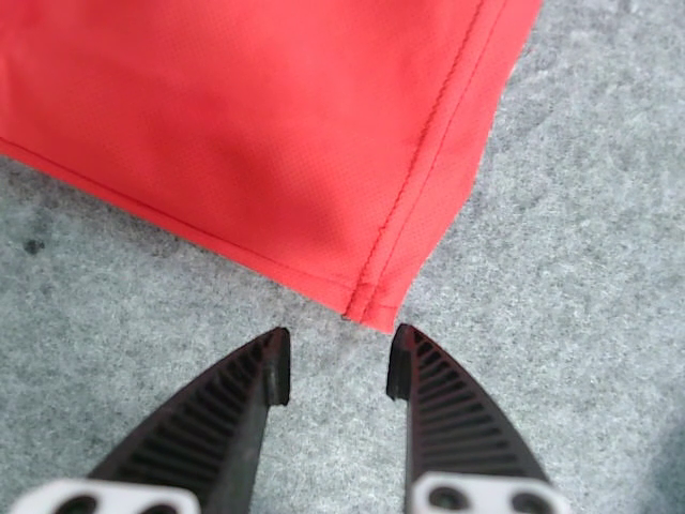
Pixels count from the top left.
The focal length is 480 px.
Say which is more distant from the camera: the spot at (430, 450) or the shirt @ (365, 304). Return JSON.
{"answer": "shirt @ (365, 304)"}
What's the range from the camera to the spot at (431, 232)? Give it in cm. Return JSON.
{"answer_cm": 17.3}
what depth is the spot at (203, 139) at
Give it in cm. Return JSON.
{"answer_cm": 16.2}
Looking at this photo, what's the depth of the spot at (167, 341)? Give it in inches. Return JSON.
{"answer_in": 6.9}
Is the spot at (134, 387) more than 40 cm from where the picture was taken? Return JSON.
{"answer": false}
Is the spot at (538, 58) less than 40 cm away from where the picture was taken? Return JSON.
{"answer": true}
